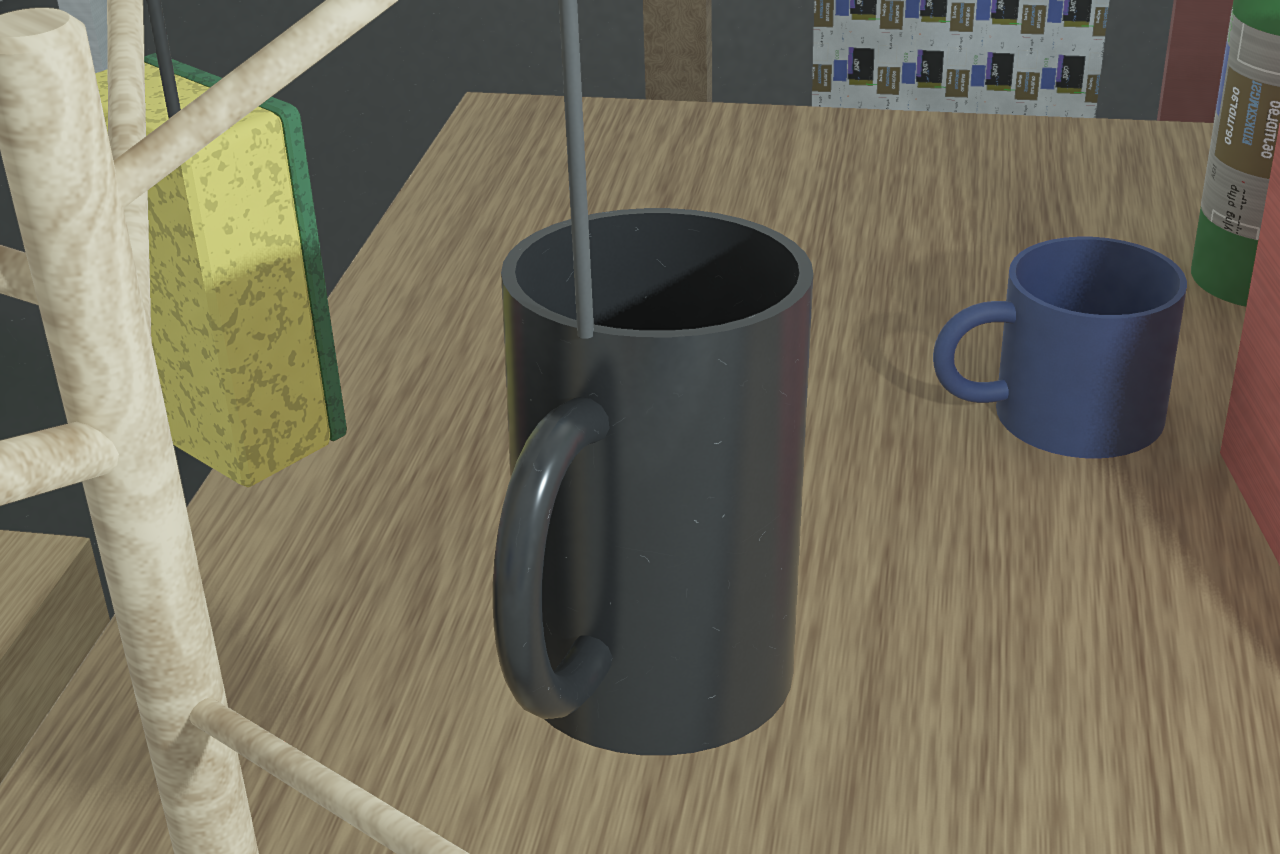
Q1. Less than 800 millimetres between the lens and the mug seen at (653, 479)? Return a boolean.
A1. True

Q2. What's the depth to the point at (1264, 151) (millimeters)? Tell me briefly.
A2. 893 millimetres, roughly.

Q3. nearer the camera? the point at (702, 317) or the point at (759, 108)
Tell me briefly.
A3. The point at (702, 317) is closer.

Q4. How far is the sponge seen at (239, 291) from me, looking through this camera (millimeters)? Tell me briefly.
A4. It's about 504 millimetres away.

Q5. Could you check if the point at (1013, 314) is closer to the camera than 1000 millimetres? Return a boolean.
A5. True

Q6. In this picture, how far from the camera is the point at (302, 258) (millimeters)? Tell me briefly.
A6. The depth is 519 millimetres.

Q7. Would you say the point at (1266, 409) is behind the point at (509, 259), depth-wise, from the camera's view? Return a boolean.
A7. True

